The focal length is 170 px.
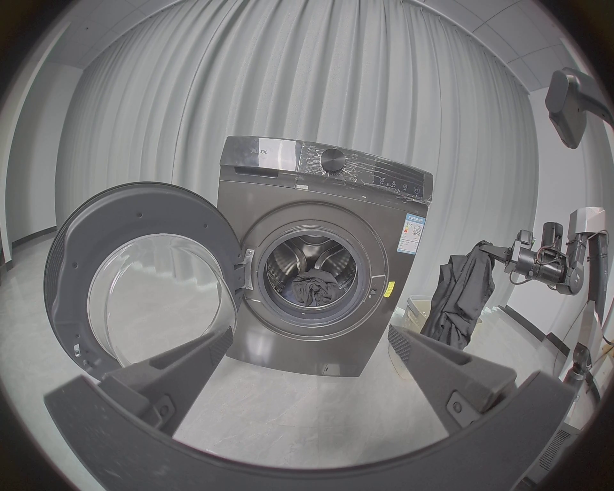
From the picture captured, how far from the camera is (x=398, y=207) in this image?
0.406m

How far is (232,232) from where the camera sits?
0.377 m

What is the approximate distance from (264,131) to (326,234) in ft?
2.536

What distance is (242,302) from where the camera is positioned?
508mm

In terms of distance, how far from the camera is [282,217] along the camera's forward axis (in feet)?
1.449

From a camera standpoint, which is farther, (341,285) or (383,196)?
(341,285)

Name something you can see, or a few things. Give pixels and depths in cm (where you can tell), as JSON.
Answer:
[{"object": "machine", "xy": [319, 256], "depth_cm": 75.1}, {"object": "open door", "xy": [147, 281]}]

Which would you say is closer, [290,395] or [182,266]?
[182,266]

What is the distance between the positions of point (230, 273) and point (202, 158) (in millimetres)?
891

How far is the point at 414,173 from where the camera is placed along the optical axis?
381 millimetres

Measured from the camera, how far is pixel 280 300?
57.8cm

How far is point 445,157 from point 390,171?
0.922 metres

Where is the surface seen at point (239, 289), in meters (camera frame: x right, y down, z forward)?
(-0.194, 0.128, 0.450)

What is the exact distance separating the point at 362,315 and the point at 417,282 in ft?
2.810

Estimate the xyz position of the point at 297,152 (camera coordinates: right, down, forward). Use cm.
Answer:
(-2.2, -23.3, 38.2)

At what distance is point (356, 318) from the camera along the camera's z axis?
0.513 m

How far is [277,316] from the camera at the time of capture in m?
0.525

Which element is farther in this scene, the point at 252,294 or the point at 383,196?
the point at 252,294
